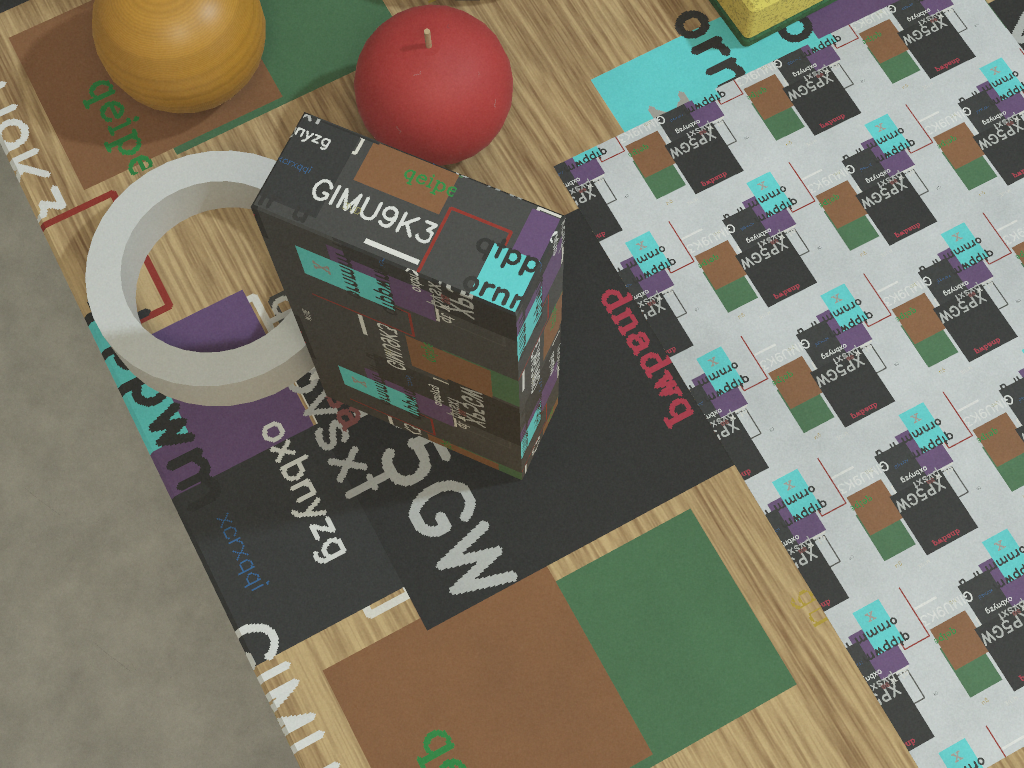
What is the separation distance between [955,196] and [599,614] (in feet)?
0.78

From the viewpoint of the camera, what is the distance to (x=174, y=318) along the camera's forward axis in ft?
2.03

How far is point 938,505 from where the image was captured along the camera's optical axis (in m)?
0.58

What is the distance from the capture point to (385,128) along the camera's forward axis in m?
0.60

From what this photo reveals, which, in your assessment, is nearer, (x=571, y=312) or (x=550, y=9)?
(x=571, y=312)

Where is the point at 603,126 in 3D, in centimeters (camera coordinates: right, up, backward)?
(4.0, 11.2, -64.5)

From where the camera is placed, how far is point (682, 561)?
1.900ft

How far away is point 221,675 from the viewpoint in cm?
151.0

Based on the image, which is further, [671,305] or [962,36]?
[962,36]

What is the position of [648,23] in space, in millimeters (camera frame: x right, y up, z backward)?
(61, 161, -663)

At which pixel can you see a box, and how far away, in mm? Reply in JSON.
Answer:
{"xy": [419, 291], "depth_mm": 447}

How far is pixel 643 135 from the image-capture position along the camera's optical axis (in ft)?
2.11

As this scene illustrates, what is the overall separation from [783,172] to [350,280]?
246 mm

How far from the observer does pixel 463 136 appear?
60.0 cm

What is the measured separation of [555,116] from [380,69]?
90 millimetres

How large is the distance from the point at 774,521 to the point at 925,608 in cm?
6.6

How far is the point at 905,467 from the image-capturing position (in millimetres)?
590
